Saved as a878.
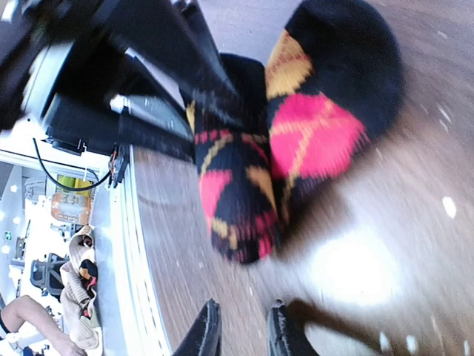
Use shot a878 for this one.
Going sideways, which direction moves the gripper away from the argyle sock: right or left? left
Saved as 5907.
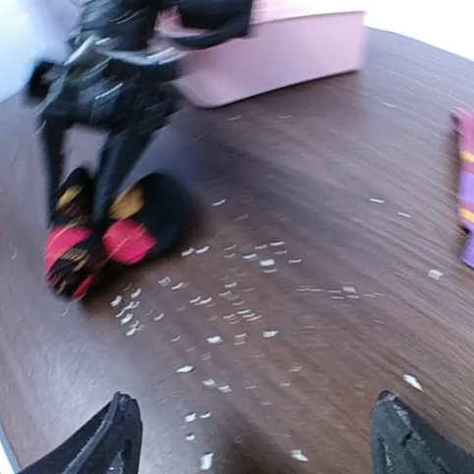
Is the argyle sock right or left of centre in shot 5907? left
